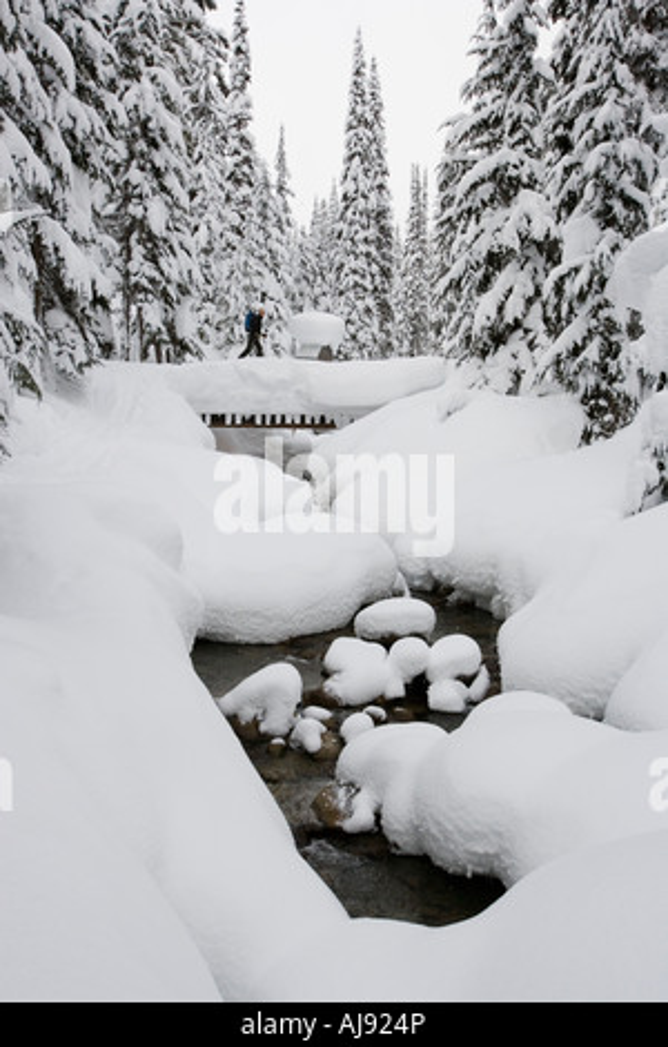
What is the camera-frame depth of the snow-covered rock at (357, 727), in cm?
739.5
